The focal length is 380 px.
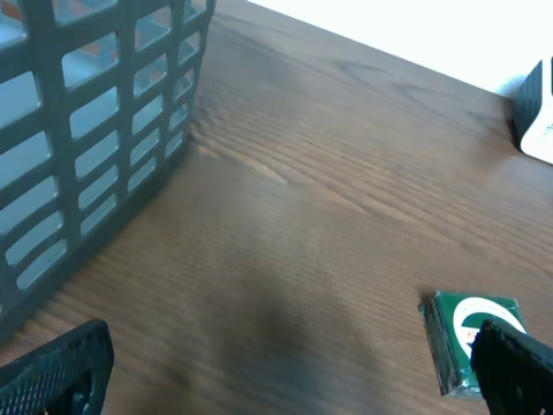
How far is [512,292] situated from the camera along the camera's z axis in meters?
0.298

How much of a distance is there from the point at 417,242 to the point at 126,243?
0.744ft

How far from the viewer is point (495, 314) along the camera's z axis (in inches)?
9.68

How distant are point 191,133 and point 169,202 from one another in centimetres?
8.4

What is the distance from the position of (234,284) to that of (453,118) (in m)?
0.374

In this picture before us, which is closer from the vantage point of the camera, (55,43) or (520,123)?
(55,43)

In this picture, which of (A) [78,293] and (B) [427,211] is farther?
(B) [427,211]

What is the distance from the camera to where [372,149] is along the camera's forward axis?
0.384 metres

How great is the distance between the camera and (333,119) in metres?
0.404

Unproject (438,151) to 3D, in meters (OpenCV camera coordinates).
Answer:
(0.181, -0.062, 0.410)

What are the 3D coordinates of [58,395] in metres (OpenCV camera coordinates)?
(-0.046, 0.040, 0.080)

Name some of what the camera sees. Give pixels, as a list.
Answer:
- green box (468,338)

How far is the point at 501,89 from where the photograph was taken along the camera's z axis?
0.549 m

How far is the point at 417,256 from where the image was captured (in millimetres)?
301

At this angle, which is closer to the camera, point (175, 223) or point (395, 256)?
point (175, 223)

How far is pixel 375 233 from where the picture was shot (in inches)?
12.11

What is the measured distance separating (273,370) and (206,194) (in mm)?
141

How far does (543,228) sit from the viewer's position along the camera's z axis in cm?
36.2
